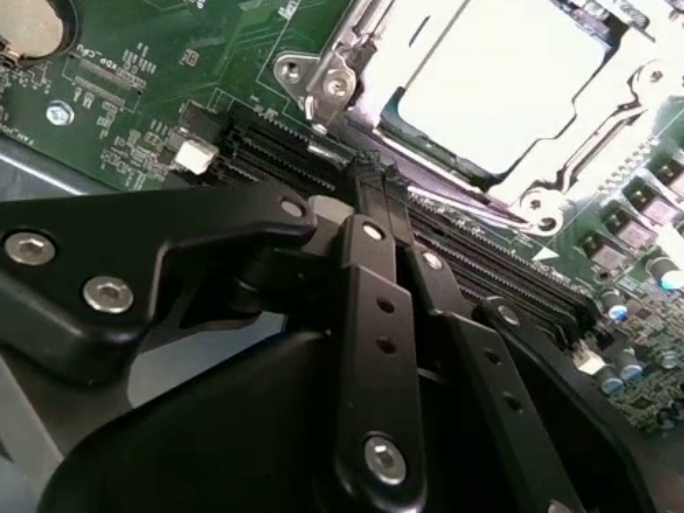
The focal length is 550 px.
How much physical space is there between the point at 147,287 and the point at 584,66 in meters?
0.12

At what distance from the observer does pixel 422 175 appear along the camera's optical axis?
0.16 metres

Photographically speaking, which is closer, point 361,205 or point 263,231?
point 263,231

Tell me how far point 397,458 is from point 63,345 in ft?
0.14

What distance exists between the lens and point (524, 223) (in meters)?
0.17

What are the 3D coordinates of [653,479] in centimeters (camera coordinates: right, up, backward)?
(4.9, -3.5, -8.7)

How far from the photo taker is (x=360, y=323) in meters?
0.09

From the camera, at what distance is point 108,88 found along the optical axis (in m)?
0.15

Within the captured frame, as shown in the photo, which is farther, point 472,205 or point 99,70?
point 472,205

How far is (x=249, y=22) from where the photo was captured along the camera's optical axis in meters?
0.14

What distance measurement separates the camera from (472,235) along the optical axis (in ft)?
0.58

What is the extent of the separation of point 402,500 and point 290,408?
0.065 ft

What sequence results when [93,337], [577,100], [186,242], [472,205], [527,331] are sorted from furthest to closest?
1. [472,205]
2. [577,100]
3. [527,331]
4. [186,242]
5. [93,337]

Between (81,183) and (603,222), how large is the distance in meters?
0.17

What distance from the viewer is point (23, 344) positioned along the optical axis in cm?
6.8

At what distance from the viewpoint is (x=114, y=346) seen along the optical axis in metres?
0.07

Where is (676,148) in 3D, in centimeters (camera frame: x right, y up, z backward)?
(9.8, 3.2, -16.0)

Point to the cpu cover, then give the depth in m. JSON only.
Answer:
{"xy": [640, 80], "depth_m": 0.141}
